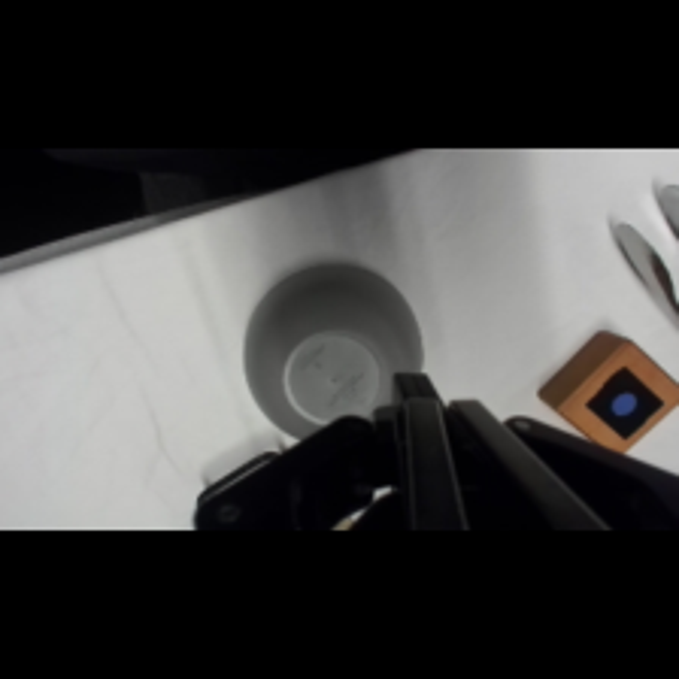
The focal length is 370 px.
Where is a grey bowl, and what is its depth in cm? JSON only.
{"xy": [331, 356], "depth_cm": 29.5}
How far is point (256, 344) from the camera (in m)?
0.323
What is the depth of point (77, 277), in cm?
33.5
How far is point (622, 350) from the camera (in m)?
0.329
